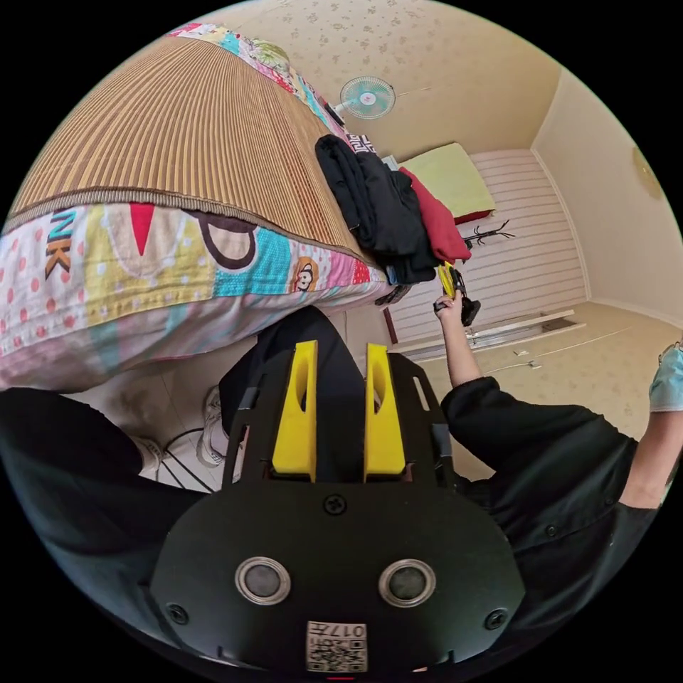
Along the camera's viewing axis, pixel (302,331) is 547mm out.
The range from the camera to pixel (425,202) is 643mm.
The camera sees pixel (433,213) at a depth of 645mm.
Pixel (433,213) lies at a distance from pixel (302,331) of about 683mm.
